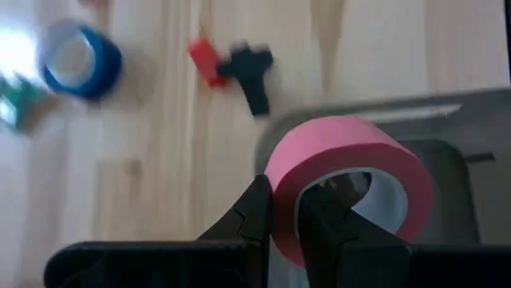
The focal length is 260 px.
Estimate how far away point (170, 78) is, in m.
0.223
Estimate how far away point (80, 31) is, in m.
0.215
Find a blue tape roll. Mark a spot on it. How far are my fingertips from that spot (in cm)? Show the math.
Where the fingertips would meet: pixel (281, 191), depth ≈ 11.0 cm
Blue tape roll: pixel (97, 85), depth ≈ 21.4 cm
Ahead = object depth - fingertip depth = 21.4 - 11.0 = 10.4 cm
Right of the fingertips ≈ -14.4 cm
Down from the fingertips ≈ -7.0 cm
Total distance = √(ahead² + right² + down²) = √(10.4² + (-14.4)² + (-7.0)²) = 19.1 cm
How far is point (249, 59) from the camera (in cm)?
16.7
